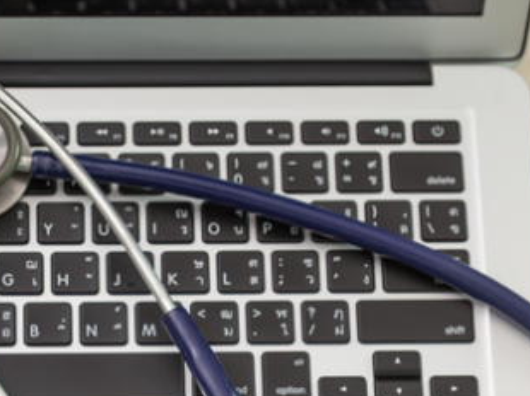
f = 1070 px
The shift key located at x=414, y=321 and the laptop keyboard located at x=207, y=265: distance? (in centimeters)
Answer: 7 centimeters
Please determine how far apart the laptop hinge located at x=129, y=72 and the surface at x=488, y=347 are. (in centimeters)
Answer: 16 centimeters
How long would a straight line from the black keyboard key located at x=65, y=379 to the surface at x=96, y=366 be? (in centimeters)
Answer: 1 centimeter
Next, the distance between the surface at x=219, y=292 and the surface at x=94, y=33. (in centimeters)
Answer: 10 centimeters
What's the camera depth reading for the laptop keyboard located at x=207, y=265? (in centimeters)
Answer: 37 centimeters
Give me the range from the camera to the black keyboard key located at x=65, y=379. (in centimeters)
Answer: 36 centimeters
